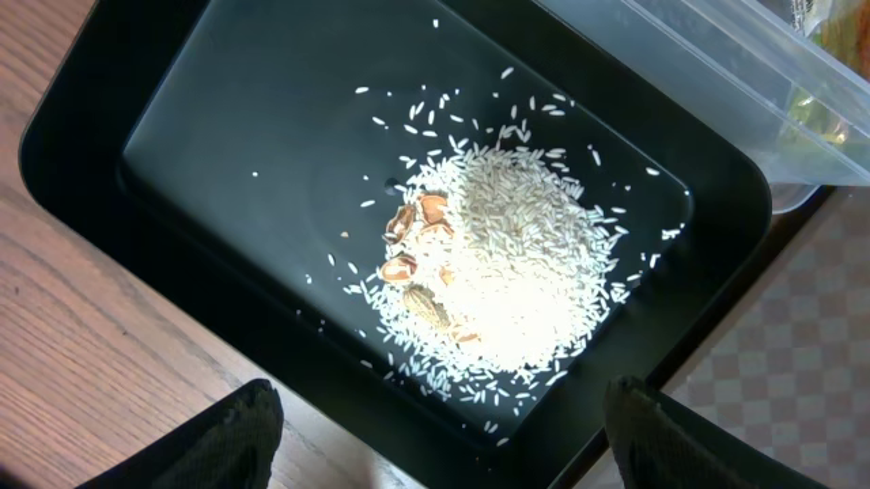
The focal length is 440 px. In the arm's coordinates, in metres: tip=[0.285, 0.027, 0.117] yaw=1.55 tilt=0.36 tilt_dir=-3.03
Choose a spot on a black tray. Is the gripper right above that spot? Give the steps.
Black tray: at (222, 232)
Going straight down, the gripper lands at: (449, 290)
Gap right in the image ≈ -0.117 m
Gap up in the image ≈ 0.026 m
Image right, in the arm's axes = (cos(yaw), sin(yaw)) = (cos(1.55), sin(1.55)) = (0.021, 1.000)
Image up, in the arm's axes = (-sin(yaw), cos(yaw)) = (-1.000, 0.021)
Move = gap right · image right + gap up · image up = -0.117 · (0.021, 1.000) + 0.026 · (-1.000, 0.021) = (-0.028, -0.116) m
Target = tip + move = (0.285, 0.027) + (-0.028, -0.116) = (0.257, -0.089) m
Distance to move = √((-0.028)² + (-0.116)²) = 0.119 m
Lined up (within 0.02 m)? 0.119 ≥ 0.02, so no
